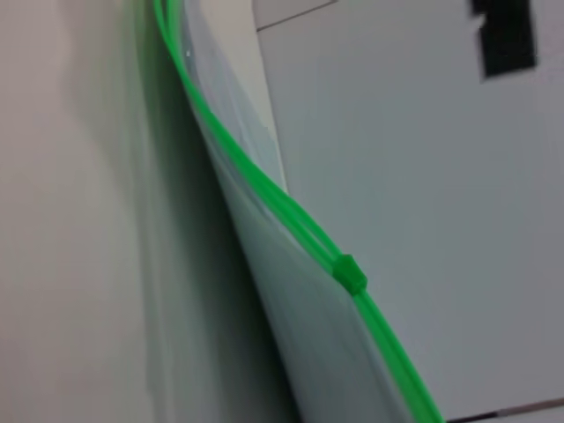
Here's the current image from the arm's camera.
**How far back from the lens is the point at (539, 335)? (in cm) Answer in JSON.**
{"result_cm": 38.8}

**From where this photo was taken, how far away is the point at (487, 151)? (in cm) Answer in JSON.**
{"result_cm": 44.4}

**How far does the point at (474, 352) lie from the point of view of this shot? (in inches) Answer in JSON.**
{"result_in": 15.5}

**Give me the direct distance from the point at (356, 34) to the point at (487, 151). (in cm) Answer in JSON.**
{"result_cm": 15.7}

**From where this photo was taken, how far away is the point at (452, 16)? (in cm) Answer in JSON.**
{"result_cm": 47.1}

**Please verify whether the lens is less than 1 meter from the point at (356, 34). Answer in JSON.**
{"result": true}

